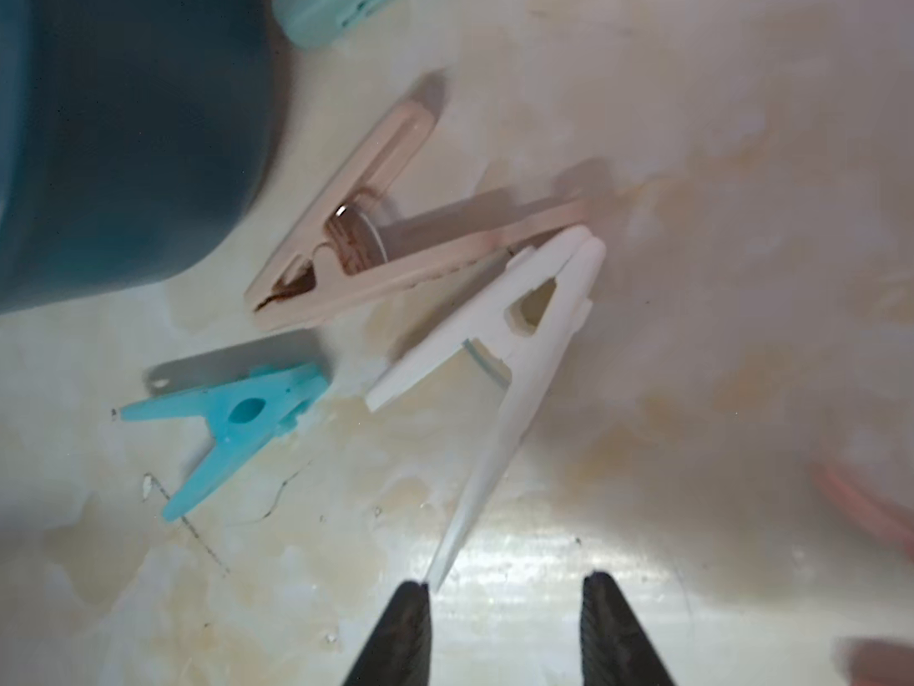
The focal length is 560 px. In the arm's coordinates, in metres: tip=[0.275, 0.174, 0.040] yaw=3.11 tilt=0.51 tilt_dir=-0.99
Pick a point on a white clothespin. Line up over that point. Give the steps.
White clothespin: at (505, 331)
Where the gripper would land: (557, 528)
Error right in the picture ≈ -0.011 m
Error up in the picture ≈ 0.043 m
Picture right, in the arm's axes = (cos(yaw), sin(yaw)) = (cos(3.11), sin(3.11)) = (-1.000, 0.032)
Picture up, in the arm's axes = (-sin(yaw), cos(yaw)) = (-0.032, -1.000)
Move = error right * picture right + error up * picture up = -0.011 * (-1.000, 0.032) + 0.043 * (-0.032, -1.000) = (0.010, -0.043) m
Goal = tip + move = (0.275, 0.174) + (0.010, -0.043) = (0.285, 0.131) m
Distance to move = sqrt(0.010^2 + (-0.043)^2) = 0.044 m
Already lined up (within 0.02 m)? 0.044 >= 0.02, so no
